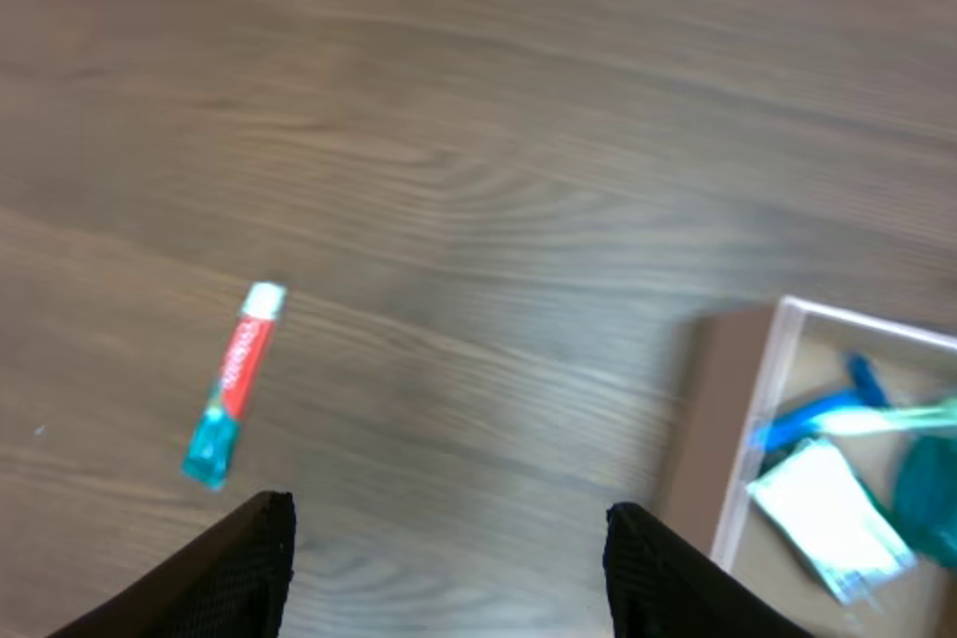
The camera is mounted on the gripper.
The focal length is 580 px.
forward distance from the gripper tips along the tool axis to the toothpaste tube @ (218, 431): 254 mm
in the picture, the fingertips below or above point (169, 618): above
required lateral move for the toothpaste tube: left
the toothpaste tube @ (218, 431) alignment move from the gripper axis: 158 mm to the left and 173 mm down
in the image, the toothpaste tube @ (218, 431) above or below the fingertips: above
